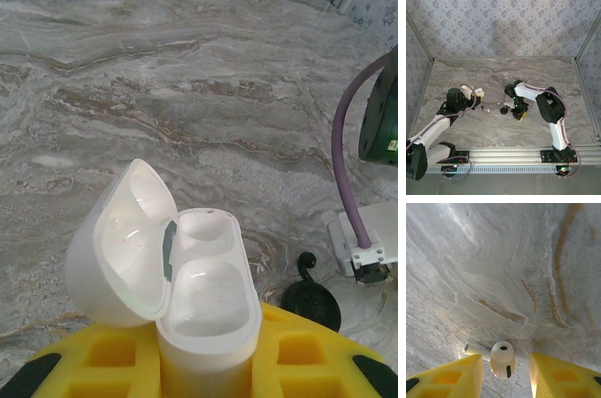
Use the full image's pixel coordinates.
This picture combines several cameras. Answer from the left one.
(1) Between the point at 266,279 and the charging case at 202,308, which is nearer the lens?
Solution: charging case at 202,308
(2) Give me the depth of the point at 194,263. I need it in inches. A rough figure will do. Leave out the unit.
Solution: 3
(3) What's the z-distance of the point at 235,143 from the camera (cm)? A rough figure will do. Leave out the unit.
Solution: 36
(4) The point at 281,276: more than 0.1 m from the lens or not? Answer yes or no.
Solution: Yes
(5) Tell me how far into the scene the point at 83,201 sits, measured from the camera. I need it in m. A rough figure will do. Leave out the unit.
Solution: 0.27
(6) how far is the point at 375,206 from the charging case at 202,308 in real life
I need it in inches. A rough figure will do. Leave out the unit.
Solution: 8
